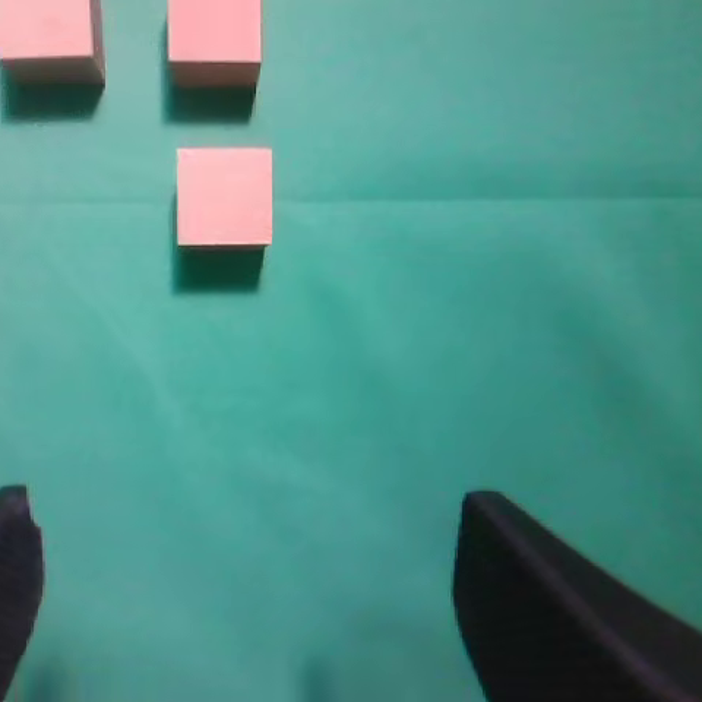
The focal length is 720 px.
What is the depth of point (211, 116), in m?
0.258
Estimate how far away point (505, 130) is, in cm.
26.4
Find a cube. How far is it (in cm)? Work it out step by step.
Location: (224, 183)
Edges: (225, 149), (225, 246)
Apparent size = 246 - 149 = 97 px
Real size: about 3.1 cm
Depth = focal length * real size / apparent size = 720 * 3.1 / 97 = 23.0 cm
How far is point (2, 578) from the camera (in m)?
0.100
